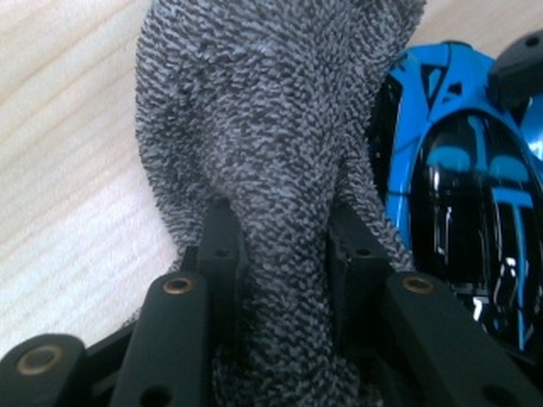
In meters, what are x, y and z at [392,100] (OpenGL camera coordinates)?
(0.037, 0.031, -0.115)

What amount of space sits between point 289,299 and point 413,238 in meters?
0.04

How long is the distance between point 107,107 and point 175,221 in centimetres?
5.8

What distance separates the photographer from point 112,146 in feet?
0.40

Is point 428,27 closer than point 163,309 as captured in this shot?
No

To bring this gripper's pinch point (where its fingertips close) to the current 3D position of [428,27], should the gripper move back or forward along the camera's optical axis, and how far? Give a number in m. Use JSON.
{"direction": "forward", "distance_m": 0.041}

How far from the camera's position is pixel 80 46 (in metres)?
0.13

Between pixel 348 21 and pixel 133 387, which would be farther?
pixel 348 21

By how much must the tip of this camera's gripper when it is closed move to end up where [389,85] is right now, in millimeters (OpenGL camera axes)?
(35, 44, -2)

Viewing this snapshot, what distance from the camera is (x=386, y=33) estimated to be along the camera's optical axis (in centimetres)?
9.6

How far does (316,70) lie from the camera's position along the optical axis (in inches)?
3.02

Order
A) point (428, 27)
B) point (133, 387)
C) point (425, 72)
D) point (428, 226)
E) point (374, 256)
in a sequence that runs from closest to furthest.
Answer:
point (133, 387) < point (374, 256) < point (428, 226) < point (425, 72) < point (428, 27)

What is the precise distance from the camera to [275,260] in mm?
72

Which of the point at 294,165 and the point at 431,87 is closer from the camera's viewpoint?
the point at 294,165

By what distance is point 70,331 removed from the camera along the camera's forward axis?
0.11 m

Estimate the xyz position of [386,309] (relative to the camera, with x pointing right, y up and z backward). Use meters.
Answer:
(0.020, -0.019, -0.066)

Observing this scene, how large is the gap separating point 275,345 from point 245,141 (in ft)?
0.13

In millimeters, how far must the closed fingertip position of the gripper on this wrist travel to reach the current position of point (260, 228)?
42

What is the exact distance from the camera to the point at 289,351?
0.239 feet

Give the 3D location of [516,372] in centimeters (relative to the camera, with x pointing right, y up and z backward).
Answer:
(3.2, -2.2, -5.0)

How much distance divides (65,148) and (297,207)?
9.0cm

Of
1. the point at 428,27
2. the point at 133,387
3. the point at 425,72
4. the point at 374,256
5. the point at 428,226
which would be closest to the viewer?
the point at 133,387

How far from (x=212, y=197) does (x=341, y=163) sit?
0.03 metres

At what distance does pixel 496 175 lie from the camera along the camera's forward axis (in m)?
0.11

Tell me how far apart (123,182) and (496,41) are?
0.16 m

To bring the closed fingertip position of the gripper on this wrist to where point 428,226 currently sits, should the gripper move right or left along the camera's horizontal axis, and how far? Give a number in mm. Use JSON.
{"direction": "right", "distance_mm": 41}

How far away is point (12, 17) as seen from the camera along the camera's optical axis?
12.4 cm
